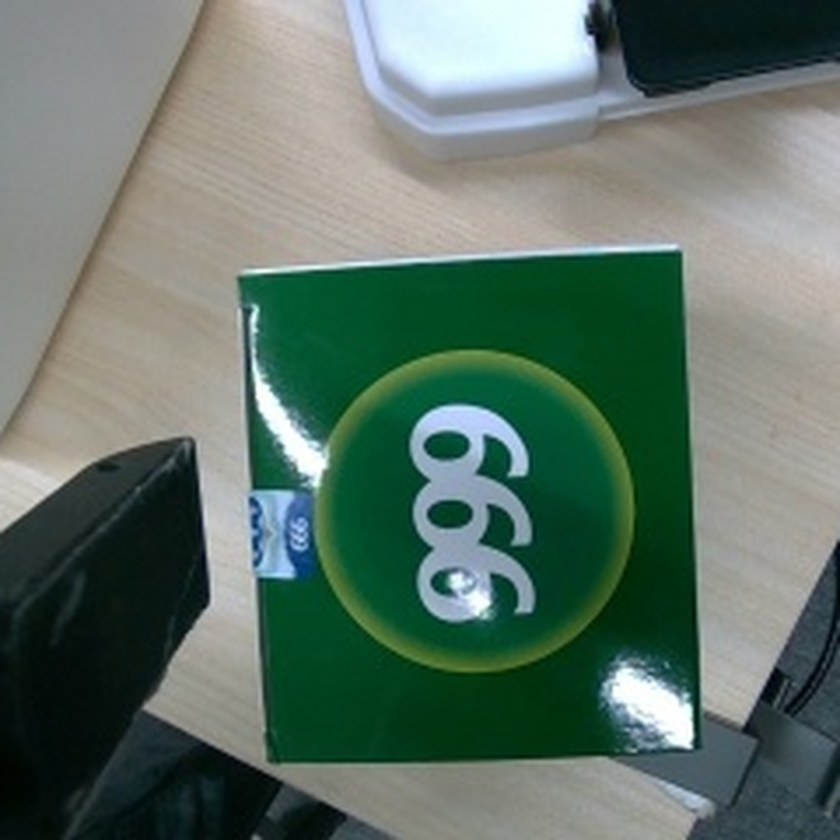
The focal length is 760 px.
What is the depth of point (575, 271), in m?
0.125
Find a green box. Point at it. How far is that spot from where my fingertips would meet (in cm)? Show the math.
Where the fingertips would meet: pixel (531, 464), depth ≈ 11.2 cm
Green box: pixel (470, 390), depth ≈ 12.7 cm
Ahead = object depth − fingertip depth = 12.7 − 11.2 = 1.5 cm
Right of the fingertips ≈ -0.9 cm
Down from the fingertips ≈ -1.1 cm
Total distance = √(ahead² + right² + down²) = √(1.5² + (-0.9)² + (-1.1)²) = 2.1 cm
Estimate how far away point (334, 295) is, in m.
0.127
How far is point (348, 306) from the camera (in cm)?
12.7
